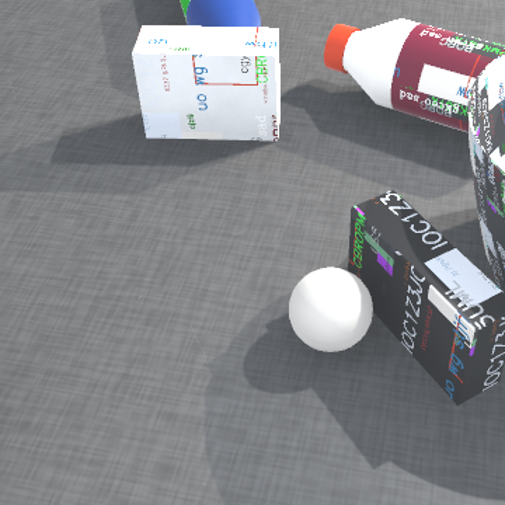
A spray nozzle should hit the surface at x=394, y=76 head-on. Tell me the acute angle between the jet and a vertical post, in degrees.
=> 72
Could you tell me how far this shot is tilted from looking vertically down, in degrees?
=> 45
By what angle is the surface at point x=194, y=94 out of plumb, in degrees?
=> 0
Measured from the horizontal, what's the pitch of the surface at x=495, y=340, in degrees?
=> 90
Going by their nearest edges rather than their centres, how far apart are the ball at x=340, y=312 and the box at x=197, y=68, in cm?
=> 14
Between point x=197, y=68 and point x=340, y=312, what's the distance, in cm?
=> 19
